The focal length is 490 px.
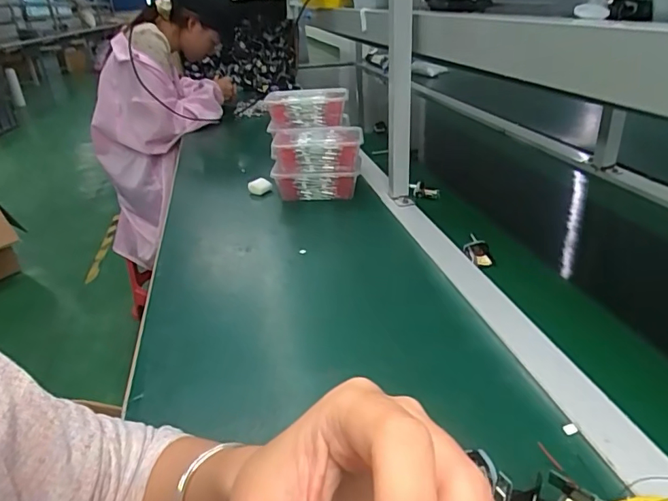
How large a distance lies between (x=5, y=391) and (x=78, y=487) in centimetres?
6.5

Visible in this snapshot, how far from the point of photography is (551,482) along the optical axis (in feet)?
1.11

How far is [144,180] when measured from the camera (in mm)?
1481

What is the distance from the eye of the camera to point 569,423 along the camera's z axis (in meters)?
0.43

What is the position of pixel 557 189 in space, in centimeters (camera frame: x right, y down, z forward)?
(56.3, -15.3, 122.9)

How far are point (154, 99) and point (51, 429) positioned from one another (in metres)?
1.23

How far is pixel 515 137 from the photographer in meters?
1.27

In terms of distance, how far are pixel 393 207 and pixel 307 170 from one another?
167 millimetres

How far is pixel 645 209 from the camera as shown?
870mm

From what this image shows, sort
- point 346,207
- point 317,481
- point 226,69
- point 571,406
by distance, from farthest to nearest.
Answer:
point 226,69, point 346,207, point 571,406, point 317,481

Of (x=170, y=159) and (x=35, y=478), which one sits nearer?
(x=35, y=478)

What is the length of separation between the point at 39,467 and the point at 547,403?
15.85 inches

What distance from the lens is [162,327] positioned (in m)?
0.60

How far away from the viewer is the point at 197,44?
4.677 ft

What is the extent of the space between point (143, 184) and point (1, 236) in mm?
1007

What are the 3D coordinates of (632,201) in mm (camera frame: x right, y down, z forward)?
(545, -89, 892)

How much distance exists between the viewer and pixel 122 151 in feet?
4.76

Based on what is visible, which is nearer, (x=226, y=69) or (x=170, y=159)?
(x=170, y=159)

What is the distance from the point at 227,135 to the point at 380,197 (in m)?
0.66

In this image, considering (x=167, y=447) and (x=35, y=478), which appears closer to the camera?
(x=35, y=478)

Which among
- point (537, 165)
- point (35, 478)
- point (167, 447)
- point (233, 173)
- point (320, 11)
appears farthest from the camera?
point (320, 11)

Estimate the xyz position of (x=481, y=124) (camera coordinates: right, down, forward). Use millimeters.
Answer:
(435, -371, 1434)

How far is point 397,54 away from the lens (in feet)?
3.16
